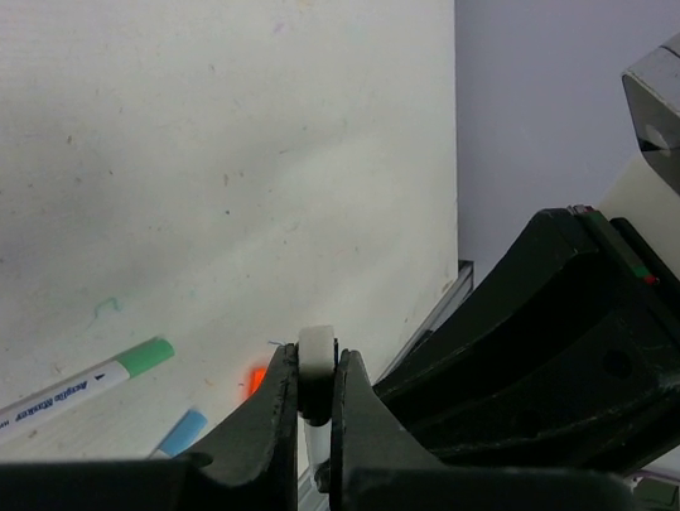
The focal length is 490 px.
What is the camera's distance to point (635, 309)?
0.135m

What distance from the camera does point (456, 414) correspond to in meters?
0.159

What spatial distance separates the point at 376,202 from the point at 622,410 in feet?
1.254

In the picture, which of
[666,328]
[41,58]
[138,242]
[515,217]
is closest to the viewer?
[666,328]

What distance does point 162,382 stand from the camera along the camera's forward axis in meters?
0.286

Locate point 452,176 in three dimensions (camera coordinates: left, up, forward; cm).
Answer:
(-16.1, 11.3, 70.1)

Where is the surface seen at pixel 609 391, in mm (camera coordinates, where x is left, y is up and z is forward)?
(-76, -39, 134)

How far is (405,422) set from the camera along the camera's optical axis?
0.172 meters

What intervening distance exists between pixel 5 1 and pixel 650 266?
255mm

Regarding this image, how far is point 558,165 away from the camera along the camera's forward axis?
26.96 inches

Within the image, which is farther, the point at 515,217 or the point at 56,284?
the point at 515,217

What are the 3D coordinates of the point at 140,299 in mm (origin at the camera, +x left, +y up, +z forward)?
(107, -24, 268)

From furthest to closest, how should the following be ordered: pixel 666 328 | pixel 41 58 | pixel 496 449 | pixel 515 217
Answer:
1. pixel 515 217
2. pixel 41 58
3. pixel 496 449
4. pixel 666 328

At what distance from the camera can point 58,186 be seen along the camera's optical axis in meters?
0.225

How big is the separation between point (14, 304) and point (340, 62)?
1.008 feet

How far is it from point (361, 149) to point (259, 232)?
0.527ft

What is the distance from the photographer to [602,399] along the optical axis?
0.136 m

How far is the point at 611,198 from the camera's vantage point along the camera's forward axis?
0.158 meters

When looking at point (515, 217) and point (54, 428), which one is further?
point (515, 217)

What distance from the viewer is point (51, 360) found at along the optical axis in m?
0.228

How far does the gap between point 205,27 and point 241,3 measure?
1.52 inches

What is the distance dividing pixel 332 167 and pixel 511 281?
0.283 m

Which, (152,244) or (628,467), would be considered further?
(152,244)
